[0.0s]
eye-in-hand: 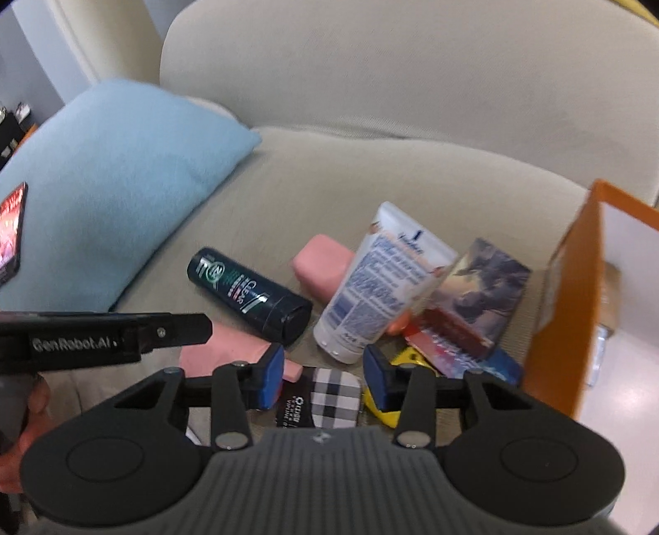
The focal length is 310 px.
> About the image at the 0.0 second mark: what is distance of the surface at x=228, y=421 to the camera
0.063 metres
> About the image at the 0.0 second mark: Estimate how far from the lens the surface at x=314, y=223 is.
0.314 metres
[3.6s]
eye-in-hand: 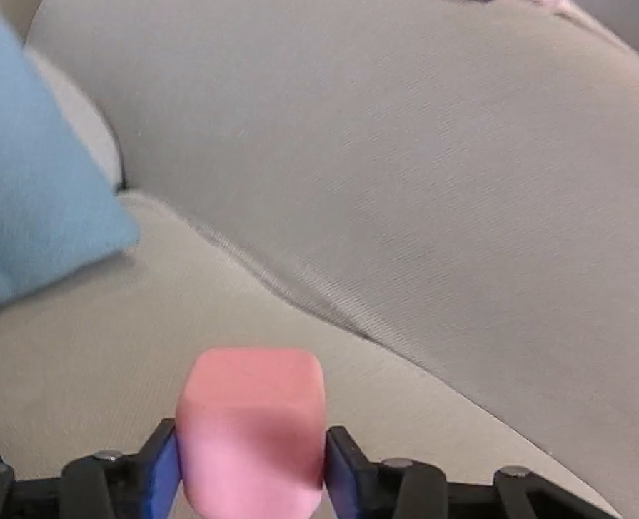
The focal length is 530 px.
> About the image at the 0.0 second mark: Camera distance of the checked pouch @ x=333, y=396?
0.197 metres
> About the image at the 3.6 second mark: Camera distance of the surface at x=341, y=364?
0.378 metres
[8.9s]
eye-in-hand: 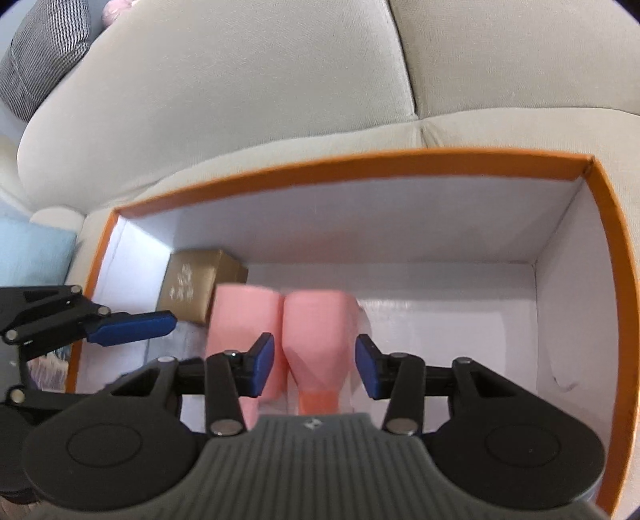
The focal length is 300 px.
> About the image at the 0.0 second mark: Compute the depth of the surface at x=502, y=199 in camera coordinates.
0.287 metres
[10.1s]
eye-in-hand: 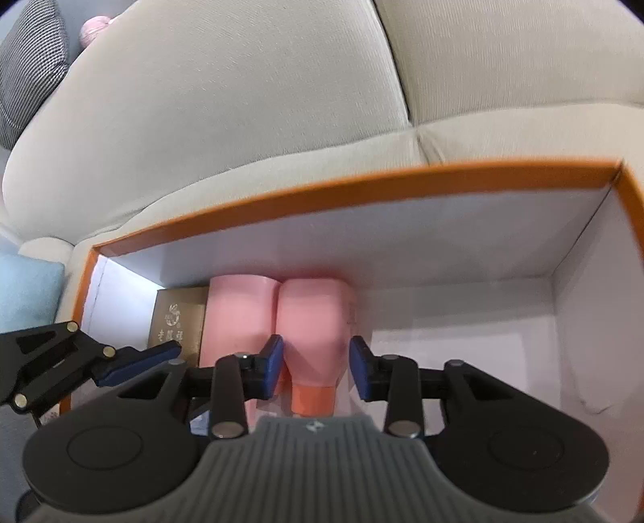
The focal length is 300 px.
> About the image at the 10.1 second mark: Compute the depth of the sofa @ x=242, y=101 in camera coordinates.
0.267 metres
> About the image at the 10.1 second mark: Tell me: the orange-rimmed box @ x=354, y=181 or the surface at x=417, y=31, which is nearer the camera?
the orange-rimmed box @ x=354, y=181
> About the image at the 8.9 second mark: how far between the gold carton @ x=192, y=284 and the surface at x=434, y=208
0.167 metres
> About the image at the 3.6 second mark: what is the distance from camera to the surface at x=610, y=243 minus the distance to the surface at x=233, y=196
-0.137 metres
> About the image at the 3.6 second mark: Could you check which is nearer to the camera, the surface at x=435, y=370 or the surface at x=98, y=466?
the surface at x=98, y=466
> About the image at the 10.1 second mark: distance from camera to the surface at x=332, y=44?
0.216 metres
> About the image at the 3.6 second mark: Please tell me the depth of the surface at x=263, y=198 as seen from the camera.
0.433 metres
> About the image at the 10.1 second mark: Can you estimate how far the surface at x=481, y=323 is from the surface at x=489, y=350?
0.016 metres
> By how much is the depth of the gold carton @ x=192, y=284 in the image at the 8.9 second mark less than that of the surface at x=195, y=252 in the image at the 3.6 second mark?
0.239 metres
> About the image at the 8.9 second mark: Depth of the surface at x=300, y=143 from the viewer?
0.312 metres
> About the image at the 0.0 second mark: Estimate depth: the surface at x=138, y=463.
0.042 metres
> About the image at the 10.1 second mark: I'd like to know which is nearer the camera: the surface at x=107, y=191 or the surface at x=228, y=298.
the surface at x=228, y=298
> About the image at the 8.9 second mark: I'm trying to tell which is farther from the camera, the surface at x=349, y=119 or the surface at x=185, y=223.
the surface at x=349, y=119
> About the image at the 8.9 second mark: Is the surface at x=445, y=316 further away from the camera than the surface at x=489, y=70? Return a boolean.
false
